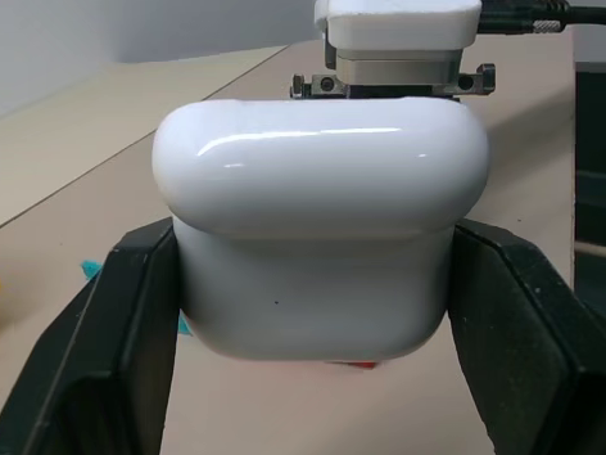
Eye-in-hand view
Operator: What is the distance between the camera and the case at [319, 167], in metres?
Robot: 0.071
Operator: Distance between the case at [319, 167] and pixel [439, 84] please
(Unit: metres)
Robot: 0.117
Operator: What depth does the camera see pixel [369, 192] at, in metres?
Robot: 0.071
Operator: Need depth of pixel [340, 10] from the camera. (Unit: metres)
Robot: 0.152
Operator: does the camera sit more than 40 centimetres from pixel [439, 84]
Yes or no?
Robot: No
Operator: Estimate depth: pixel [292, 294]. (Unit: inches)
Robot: 3.4
